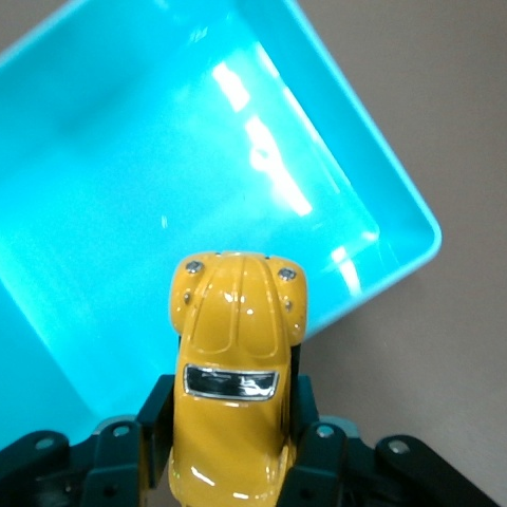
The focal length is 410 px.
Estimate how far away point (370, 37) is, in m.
0.329
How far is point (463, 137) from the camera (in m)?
0.330
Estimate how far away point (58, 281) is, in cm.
35.5
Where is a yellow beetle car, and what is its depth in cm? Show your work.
Pixel: (238, 303)
Edge pixels: (175, 379), (290, 380)
Span in pixels = sqrt((290 - 175)^2 + (380 - 379)^2) = 115 px
True span: about 3.9 cm
Depth = focal length * true span / span in pixels = 410 * 3.9 / 115 = 13.9 cm
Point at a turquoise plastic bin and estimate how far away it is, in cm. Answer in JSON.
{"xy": [144, 134], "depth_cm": 34.2}
